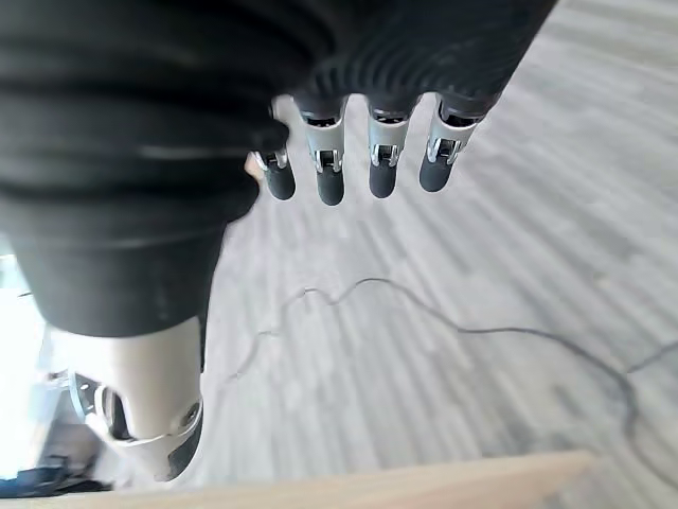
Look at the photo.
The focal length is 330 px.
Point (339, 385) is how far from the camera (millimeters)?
~1088 millimeters.
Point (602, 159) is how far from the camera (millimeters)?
~707 millimeters.
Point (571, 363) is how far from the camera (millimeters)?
~634 millimeters.
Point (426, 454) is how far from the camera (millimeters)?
~803 millimeters.
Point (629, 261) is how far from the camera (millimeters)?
~615 millimeters.
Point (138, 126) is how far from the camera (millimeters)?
~43 millimeters.
